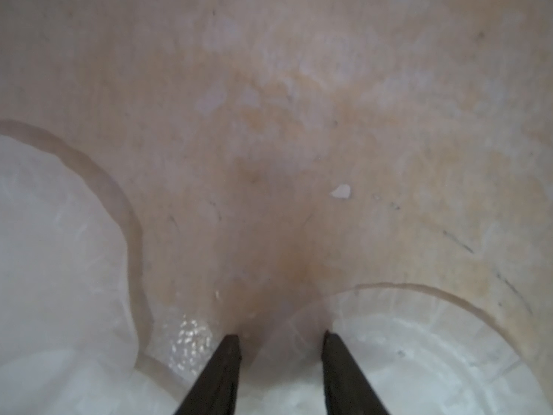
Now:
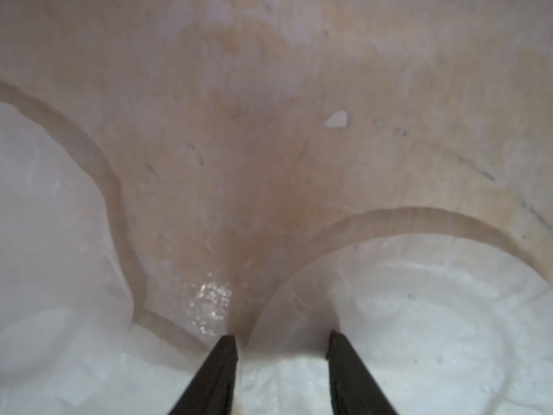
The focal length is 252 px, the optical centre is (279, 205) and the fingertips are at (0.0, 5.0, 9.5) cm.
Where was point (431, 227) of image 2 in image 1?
[419, 288]
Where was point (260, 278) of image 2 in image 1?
[262, 329]
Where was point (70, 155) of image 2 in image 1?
[101, 203]
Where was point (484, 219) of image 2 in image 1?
[466, 286]
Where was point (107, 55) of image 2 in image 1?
[149, 122]
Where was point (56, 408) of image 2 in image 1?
out of view
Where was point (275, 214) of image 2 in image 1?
[282, 269]
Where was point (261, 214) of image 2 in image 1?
[269, 268]
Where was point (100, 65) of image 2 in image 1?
[141, 128]
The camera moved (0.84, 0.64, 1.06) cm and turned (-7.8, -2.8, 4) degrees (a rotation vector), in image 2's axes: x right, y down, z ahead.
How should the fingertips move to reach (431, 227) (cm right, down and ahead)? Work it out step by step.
Same point in image 1: (419, 288)
Lens distortion: small, but non-square pixels can throw off triangulation
Depth by eye ≈ 8.5 cm
Right of the camera = (x − centre x) × depth / focal length = (431 − 279) × 8.5 / 252 = 5.1 cm
Down from the camera = (y − centre y) × depth / focal length = (227 − 205) × 8.5 / 252 = 0.7 cm
Offset = (right, down, depth) − fingertips = (5.1, 0.7, 8.5) − (0.0, 5.0, 9.5) = (5.1, -4.3, -1.0) cm
Between the fingers? no
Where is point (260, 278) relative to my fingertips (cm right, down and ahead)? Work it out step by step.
Same point in image 1: (262, 329)
Lens distortion: small
Without the rotation = (262, 329) rotated by (7.8, 2.8, -4) degrees = (282, 289)
Shift in x = 282 − 260 = 22 px
Pixels from centre = 282 − 279 = 3 px
Depth = (focal length × move right − pixels from centre × move ahead) / shift = (252 × 0.84 − 3 × 1.06) / 22 = (211.68 − 3.18) / 22 = 208.5 / 22 = 9.5 cm
Right of the camera ≈ -0.7 cm
Down from the camera ≈ 2.6 cm
Offset = (right, down, depth) − fingertips = (-0.7, 2.6, 9.5) − (0.0, 5.0, 9.5) = (-0.7, -2.4, 0.0) cm
Between the fingers? no
